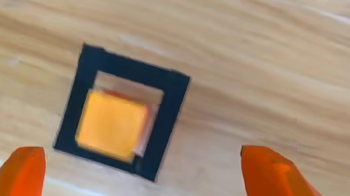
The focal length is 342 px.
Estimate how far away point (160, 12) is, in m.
0.30
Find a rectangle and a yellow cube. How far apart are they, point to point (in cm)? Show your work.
Rectangle: pixel (172, 110), depth ≈ 30.9 cm
Yellow cube: pixel (111, 126), depth ≈ 23.5 cm
Offset across the image ≈ 5.4 cm
Depth offset = 30.9 - 23.5 = 7.4 cm
Distance = √(offset across the image² + depth offset²) = √(5.4² + 7.4²) = 9.2 cm
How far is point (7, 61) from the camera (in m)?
0.32
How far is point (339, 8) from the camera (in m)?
0.29
